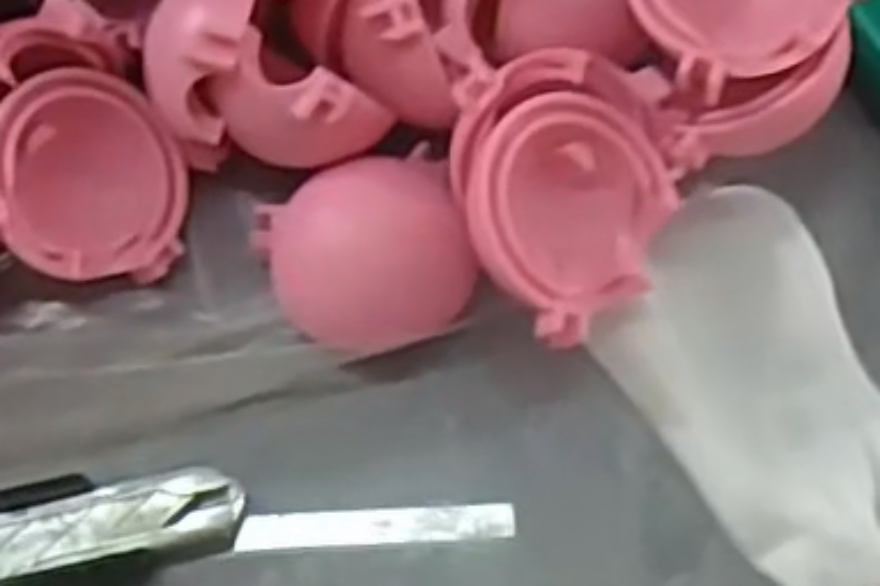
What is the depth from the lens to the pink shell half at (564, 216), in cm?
17.3
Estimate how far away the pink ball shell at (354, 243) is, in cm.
18.2
